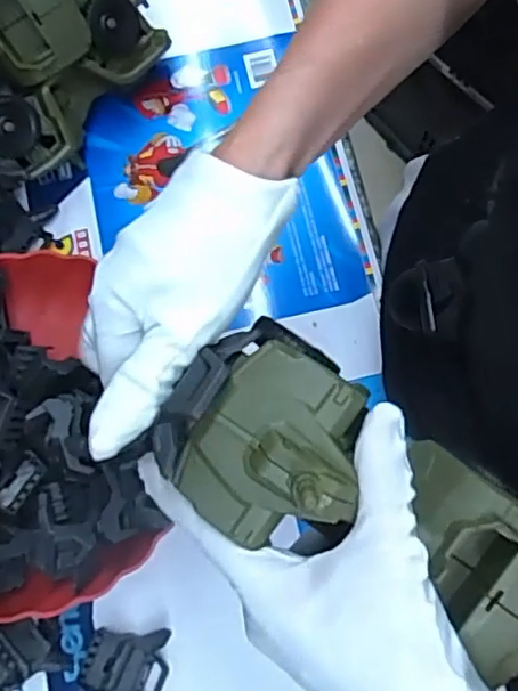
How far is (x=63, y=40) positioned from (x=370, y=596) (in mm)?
423

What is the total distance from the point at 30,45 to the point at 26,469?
0.306 m

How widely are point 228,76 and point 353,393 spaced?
1.325ft

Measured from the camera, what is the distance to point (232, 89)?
578 mm

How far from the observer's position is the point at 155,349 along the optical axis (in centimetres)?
27.9

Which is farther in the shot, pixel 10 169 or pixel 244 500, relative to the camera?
pixel 10 169

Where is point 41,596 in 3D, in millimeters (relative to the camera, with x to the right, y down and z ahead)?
(-144, 164, 471)

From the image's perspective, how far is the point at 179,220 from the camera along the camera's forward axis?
277 millimetres

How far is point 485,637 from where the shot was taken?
0.961ft

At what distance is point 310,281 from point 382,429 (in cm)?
28.1

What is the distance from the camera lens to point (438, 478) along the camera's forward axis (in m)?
0.300

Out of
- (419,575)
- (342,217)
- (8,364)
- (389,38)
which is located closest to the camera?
(419,575)

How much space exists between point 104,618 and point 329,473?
30.3 centimetres

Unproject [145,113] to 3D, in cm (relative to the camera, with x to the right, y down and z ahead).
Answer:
(-9.8, -20.3, 57.2)

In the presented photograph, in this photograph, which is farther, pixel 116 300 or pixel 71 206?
pixel 71 206

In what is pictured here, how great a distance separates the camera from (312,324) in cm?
53.7

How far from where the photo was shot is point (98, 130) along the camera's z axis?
1.853ft

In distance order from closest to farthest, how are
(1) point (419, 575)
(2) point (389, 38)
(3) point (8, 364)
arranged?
(1) point (419, 575)
(2) point (389, 38)
(3) point (8, 364)

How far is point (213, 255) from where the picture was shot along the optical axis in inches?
10.85

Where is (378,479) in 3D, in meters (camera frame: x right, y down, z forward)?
(0.048, 0.052, 0.273)

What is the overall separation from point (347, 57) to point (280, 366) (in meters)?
0.142

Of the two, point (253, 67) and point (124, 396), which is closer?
point (124, 396)

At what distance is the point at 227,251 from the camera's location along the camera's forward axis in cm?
27.6
